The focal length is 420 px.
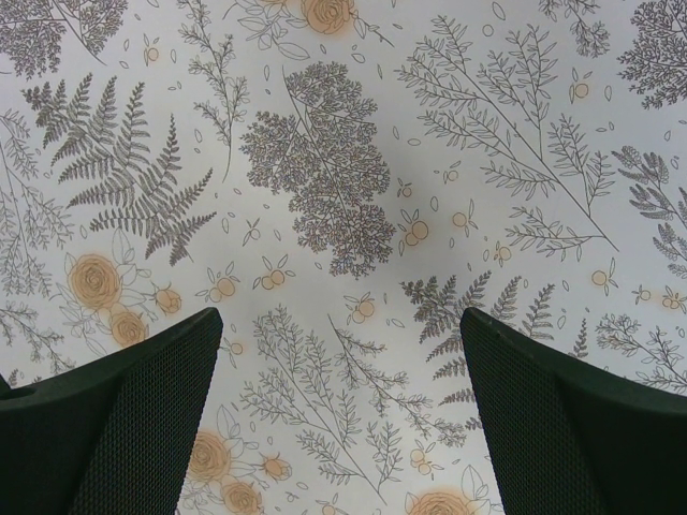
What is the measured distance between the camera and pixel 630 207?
23.8cm

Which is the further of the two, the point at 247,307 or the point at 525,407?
the point at 247,307

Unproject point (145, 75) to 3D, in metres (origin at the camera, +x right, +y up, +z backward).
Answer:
(-0.128, 0.120, -0.269)

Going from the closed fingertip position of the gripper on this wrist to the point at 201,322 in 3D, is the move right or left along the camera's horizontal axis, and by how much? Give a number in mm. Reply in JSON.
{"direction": "left", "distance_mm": 42}

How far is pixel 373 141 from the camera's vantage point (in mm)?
253

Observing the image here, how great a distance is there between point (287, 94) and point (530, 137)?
14.6 centimetres

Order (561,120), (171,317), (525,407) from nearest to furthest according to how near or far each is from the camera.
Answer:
(525,407)
(561,120)
(171,317)

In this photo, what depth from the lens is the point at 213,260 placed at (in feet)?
0.918

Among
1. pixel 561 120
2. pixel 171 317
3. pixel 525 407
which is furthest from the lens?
pixel 171 317

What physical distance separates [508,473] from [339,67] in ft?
0.744

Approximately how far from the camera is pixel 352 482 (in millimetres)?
288

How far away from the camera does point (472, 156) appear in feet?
0.808

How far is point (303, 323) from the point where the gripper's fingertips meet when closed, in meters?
0.132

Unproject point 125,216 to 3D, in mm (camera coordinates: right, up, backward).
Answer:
(-149, 31, -285)

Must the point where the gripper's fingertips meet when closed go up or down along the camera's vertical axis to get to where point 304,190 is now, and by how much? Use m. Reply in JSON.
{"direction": "up", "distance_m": 0.064}

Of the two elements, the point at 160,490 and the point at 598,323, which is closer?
the point at 160,490

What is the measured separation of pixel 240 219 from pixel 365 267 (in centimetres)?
8.6

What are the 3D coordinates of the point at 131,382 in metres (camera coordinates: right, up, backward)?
(-0.044, -0.025, -0.088)

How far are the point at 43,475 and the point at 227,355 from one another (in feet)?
0.752

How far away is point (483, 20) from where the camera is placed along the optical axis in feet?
0.771

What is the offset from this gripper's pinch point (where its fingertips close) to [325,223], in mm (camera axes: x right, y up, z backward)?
(-10, 43, -116)

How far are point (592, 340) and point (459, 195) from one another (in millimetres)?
118

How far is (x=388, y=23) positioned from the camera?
0.243m

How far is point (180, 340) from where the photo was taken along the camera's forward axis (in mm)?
113

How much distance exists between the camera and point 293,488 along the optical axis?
0.295m

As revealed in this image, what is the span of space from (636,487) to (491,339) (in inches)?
2.33

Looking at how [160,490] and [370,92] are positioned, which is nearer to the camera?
[160,490]
